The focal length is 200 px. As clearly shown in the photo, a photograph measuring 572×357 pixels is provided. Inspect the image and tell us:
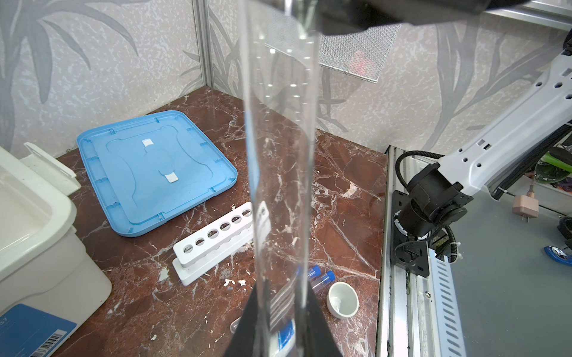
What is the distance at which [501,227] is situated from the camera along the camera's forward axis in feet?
1.662

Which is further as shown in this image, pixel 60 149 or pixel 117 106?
pixel 117 106

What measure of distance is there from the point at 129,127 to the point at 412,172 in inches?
31.48

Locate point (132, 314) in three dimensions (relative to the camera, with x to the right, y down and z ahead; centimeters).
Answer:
(-21.4, 17.9, 27.9)

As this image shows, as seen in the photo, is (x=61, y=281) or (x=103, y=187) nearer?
(x=61, y=281)

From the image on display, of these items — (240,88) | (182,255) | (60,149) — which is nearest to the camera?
(182,255)

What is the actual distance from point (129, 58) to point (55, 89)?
18.2 cm

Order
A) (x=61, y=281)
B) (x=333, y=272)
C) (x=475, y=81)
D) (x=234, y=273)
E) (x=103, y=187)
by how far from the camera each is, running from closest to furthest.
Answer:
(x=61, y=281) < (x=234, y=273) < (x=333, y=272) < (x=103, y=187) < (x=475, y=81)

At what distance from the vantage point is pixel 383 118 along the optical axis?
64.0cm

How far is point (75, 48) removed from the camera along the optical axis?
0.437m

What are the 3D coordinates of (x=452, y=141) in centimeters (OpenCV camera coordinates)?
(50.4, -10.1, 60.4)

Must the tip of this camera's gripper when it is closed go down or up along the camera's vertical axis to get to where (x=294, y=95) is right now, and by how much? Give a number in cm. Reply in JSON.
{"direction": "up", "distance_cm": 7.1}

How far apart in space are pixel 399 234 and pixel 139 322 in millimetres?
475

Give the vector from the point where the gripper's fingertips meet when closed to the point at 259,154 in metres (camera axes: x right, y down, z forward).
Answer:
(-0.006, -0.057, -0.037)

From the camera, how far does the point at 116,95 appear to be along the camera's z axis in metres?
0.542

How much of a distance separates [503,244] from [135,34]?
1043 mm

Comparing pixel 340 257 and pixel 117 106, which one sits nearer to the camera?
pixel 340 257

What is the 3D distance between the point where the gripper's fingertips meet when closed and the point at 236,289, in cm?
26.6

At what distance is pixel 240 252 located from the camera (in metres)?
0.360

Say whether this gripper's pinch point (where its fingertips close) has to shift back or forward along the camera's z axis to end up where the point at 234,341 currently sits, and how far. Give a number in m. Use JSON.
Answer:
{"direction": "back", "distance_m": 0.037}

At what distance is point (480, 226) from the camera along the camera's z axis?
1.636 ft

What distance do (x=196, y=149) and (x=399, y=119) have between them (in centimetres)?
60.4

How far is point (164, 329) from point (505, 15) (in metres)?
0.812

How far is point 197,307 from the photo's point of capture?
29.6cm

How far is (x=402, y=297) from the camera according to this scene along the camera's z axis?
0.351 m

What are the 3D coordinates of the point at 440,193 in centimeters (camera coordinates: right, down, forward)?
(26.6, 2.6, 34.3)

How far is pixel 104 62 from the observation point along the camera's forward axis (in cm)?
49.3
